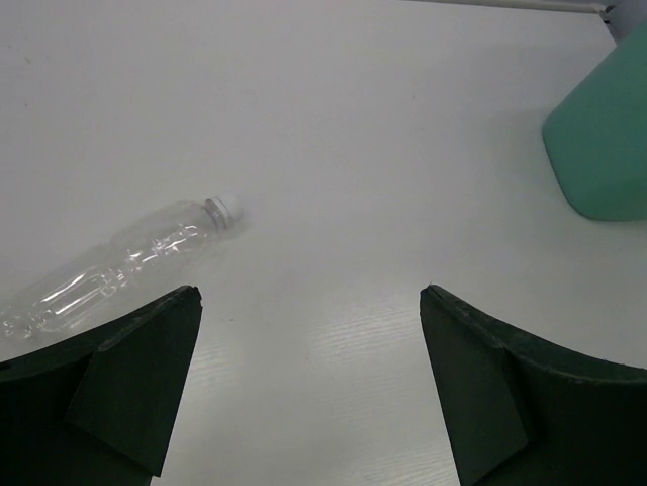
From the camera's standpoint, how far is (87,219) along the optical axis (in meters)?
0.384

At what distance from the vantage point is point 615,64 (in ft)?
1.485

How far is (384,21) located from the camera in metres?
0.586

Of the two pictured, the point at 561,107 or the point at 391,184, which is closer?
the point at 391,184

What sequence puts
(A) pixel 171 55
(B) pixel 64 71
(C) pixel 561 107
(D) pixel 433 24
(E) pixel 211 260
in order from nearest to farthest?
(E) pixel 211 260, (B) pixel 64 71, (A) pixel 171 55, (C) pixel 561 107, (D) pixel 433 24

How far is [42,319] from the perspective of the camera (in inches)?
13.55

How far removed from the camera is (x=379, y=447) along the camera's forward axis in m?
0.370

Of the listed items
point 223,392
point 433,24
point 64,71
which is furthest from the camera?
point 433,24

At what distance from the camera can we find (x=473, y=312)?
0.112 metres

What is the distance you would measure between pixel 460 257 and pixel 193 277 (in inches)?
11.73

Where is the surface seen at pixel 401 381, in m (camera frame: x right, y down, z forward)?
(0.076, 0.133, 0.396)

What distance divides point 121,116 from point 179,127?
6.1 cm

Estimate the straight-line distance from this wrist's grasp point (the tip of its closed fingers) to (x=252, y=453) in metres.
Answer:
0.261

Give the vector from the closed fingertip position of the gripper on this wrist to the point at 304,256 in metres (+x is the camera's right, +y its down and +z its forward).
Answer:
(-0.017, -0.008, 0.271)

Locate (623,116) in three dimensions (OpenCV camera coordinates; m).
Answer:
(0.333, -0.148, 0.439)

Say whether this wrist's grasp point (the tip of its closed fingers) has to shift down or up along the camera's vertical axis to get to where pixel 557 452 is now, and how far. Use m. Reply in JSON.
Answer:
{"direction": "down", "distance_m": 0.018}

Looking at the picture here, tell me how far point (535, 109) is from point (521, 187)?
151 millimetres

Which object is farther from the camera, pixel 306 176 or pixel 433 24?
pixel 433 24

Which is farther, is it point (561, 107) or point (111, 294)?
point (561, 107)

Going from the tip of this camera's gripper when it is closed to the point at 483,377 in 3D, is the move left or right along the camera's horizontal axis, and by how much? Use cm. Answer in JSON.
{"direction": "right", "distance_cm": 4.3}

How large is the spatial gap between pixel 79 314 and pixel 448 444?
0.368 meters

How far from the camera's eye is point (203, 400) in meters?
0.351

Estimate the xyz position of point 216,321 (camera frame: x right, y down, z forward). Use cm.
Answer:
(-10.5, 6.9, 37.7)

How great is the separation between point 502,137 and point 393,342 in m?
0.341

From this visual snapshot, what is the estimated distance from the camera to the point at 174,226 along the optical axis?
1.313ft

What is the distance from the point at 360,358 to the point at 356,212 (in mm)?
163

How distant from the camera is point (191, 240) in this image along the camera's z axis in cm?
39.9
